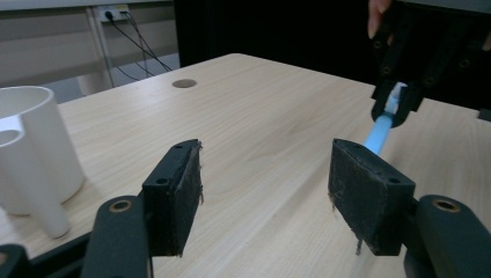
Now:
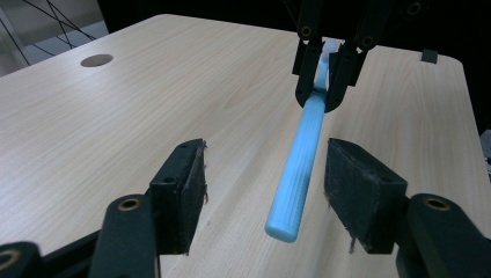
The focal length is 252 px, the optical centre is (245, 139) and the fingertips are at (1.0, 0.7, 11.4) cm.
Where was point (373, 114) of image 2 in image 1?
[424, 156]
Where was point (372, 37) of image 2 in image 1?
[433, 78]
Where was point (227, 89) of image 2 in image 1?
[291, 119]
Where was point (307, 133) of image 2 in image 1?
[375, 139]
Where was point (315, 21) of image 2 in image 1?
[393, 65]
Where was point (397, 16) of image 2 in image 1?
[452, 67]
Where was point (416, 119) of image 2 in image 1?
[467, 168]
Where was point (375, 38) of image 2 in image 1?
[435, 79]
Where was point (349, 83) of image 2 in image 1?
[412, 109]
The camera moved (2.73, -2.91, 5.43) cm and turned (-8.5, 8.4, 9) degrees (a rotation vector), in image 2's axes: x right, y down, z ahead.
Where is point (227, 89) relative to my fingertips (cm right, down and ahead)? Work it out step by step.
Same point in image 1: (291, 119)
Lens distortion: small
Corrected for the turn = (291, 119) rotated by (8.5, -8.4, -9) degrees = (248, 77)
Shift in x = 248 - 227 = 21 px
Pixels from centre = 248 - 245 = 3 px
Depth = (focal length * move right - pixels from centre * move ahead) / shift = (252 * 2.73 - 3 * 5.43) / 21 = (687.96 - 16.29) / 21 = 671.67 / 21 = 32.0 cm
Right of the camera = (x - centre x) * depth / focal length = (227 - 245) * 32.0 / 252 = -2.3 cm
Down from the camera = (y - centre y) * depth / focal length = (89 - 139) * 32.0 / 252 = -6.3 cm
From the fingertips = (right, down, depth) - fingertips = (-2.3, -6.3, 32.0) - (1.0, 0.7, 11.4) = (-3.3, -7.0, 20.6) cm
Between the fingers? no
